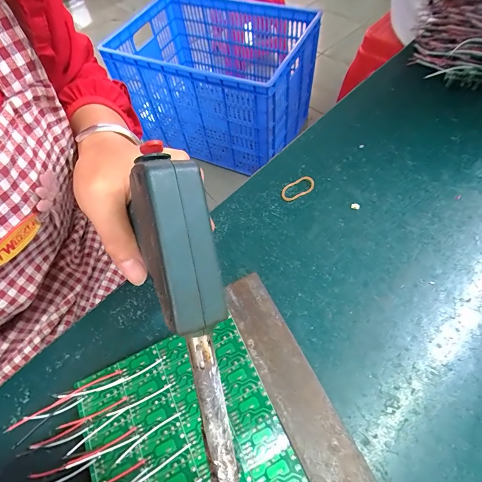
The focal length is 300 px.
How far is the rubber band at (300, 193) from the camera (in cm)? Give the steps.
Edges: (280, 197), (314, 180)
Actual size ≈ 3.6 cm
Apparent size = √((314 - 280)² + (197 - 180)²) = 38 px
Depth = focal length · actual size / apparent size = 300 · 3.6 / 38 = 28.4 cm
